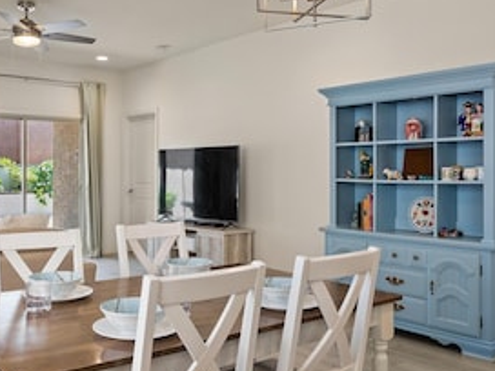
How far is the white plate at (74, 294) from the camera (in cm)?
218.2
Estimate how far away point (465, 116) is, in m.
4.020
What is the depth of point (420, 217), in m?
4.328
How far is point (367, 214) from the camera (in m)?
4.566
